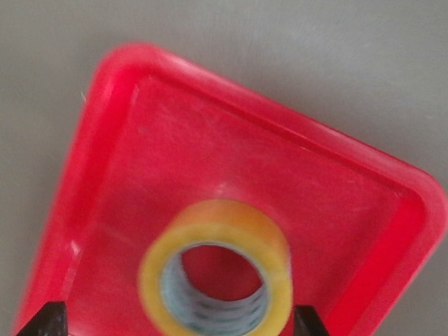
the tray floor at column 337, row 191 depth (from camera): 29.4 centimetres
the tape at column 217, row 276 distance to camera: 33.0 centimetres
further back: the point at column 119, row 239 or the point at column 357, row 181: The point at column 119, row 239
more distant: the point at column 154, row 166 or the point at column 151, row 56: The point at column 154, row 166
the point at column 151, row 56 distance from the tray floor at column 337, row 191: 16.7 centimetres
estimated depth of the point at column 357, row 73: 27.3 centimetres
